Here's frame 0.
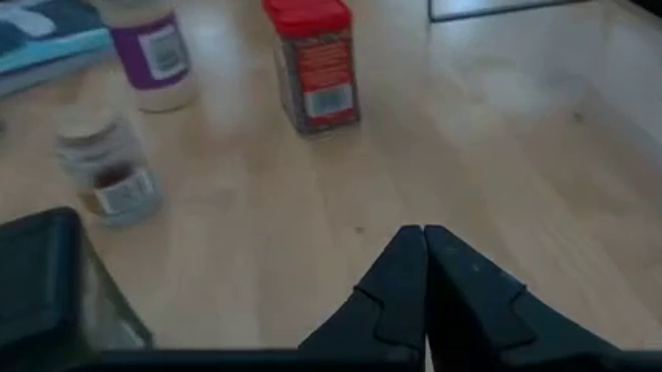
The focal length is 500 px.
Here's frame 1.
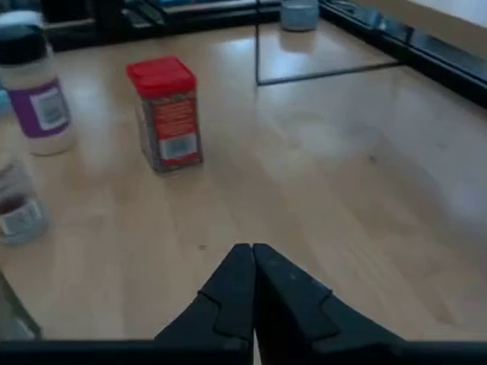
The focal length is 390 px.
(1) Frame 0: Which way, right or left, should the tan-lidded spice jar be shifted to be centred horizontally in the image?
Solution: right
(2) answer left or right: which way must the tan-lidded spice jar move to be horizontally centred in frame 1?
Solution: right
